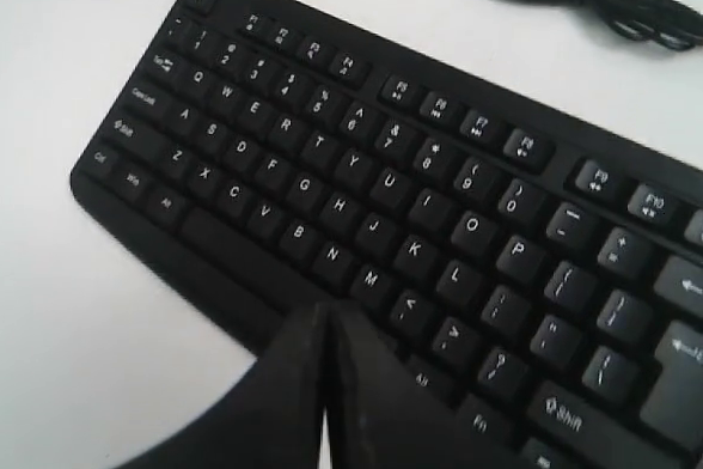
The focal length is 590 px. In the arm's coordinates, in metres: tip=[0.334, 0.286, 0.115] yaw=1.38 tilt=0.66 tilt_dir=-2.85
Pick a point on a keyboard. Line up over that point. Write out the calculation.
Keyboard: pixel (332, 172)
Spot straight below the gripper: (416, 359)
Offset right in the image: about -0.037 m
Offset up in the image: about 0.078 m
Image right, in the arm's axes = (cos(yaw), sin(yaw)) = (cos(1.38), sin(1.38)) = (0.190, 0.982)
Image up, in the arm's axes = (-sin(yaw), cos(yaw)) = (-0.982, 0.190)
Move = offset right * image right + offset up * image up = -0.037 * (0.190, 0.982) + 0.078 * (-0.982, 0.190) = (-0.084, -0.022) m
New position = tip + move = (0.334, 0.286) + (-0.084, -0.022) = (0.250, 0.264) m
Distance to move = sqrt((-0.084)^2 + (-0.022)^2) = 0.087 m
Lined up to begin with (within 0.02 m)? 0.087 >= 0.02, so no
